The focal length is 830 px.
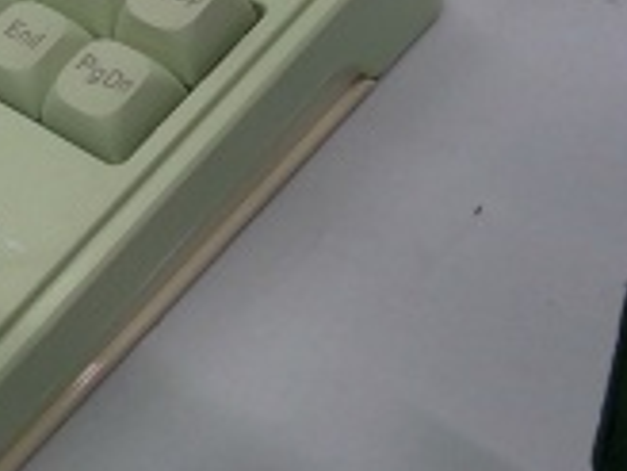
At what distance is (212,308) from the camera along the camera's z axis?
0.465ft

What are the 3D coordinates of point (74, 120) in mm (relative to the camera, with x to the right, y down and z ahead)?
(-38, -18, 128)

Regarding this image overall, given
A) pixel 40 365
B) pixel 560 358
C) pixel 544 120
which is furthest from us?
pixel 544 120

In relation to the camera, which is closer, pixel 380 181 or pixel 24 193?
pixel 24 193

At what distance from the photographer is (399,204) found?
0.508 feet

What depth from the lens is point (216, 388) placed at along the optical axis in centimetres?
13.4

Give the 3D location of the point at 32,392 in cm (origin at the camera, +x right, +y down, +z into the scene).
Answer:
(-4.2, 2.4, 11.9)

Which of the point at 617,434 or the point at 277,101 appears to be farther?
the point at 277,101

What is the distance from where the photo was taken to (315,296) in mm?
144

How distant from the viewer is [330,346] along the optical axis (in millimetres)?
138

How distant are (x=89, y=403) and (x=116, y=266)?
0.025 meters

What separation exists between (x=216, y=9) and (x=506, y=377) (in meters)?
0.073

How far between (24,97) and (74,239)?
0.095ft

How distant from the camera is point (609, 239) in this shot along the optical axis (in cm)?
15.1

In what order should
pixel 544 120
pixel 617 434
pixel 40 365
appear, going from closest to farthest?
pixel 617 434 < pixel 40 365 < pixel 544 120

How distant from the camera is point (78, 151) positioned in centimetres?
12.9

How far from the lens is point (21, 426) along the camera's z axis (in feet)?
0.394

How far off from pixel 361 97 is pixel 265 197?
3.1 cm

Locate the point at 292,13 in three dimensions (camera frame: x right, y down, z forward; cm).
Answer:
(-0.4, -3.7, 14.3)

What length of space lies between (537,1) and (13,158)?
0.113 meters

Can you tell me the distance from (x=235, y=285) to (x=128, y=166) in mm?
30

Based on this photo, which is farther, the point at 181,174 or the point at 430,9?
the point at 430,9

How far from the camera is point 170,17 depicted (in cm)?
13.3
